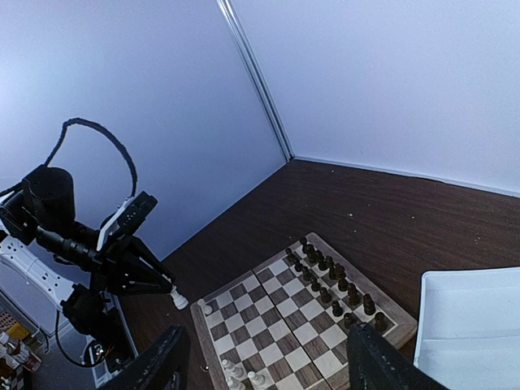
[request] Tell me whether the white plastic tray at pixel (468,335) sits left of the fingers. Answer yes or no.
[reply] no
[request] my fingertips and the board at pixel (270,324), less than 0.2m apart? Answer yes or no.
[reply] no
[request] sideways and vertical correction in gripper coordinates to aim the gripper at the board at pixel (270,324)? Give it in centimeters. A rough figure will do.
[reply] right: 1cm, then down: 26cm
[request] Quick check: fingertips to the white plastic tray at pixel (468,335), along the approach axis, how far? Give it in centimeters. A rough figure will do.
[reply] 10cm
